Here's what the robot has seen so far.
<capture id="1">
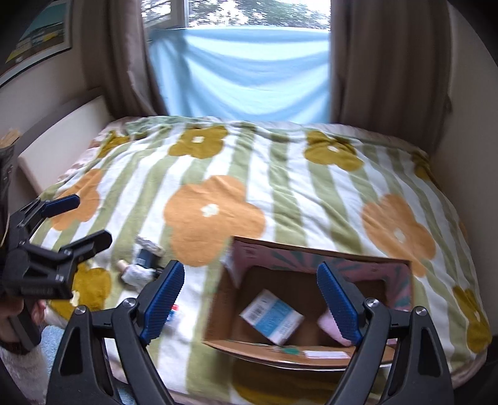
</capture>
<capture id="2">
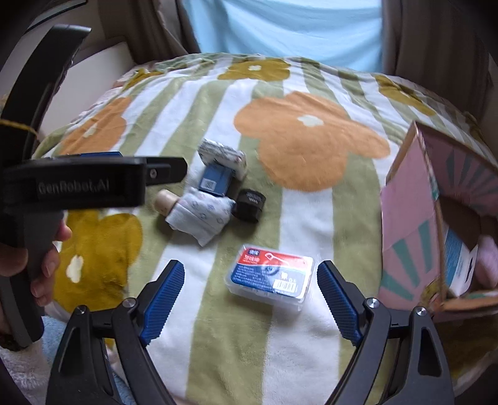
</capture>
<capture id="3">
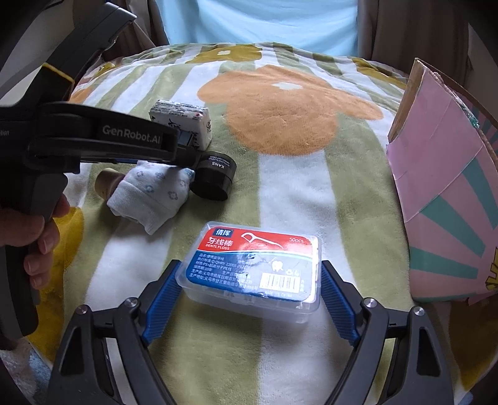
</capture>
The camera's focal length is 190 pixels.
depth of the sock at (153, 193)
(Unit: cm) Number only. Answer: 13.7
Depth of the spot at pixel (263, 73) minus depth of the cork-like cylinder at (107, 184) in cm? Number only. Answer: 14.5
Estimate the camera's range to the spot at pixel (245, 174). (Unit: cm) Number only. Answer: 17.3
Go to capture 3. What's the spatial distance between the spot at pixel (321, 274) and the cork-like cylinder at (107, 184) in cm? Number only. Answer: 19.2
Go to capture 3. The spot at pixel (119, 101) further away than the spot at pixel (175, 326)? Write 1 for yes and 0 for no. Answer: 1
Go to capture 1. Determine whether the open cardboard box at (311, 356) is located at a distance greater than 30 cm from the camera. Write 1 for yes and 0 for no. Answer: 0
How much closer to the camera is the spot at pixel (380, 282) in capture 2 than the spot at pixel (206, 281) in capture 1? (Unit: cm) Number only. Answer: 21.6
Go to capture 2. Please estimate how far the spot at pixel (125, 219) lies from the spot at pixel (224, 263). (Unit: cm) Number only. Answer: 18.1
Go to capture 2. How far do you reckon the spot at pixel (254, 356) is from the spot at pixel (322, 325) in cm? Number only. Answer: 6.8
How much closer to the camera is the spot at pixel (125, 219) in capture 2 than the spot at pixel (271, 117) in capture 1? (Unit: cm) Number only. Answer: 81.1
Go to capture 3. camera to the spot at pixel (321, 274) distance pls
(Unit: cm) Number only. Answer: 10.2
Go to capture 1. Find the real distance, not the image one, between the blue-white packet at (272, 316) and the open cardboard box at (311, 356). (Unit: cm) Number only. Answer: 10.0
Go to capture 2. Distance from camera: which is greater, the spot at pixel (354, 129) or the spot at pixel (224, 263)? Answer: spot at pixel (354, 129)
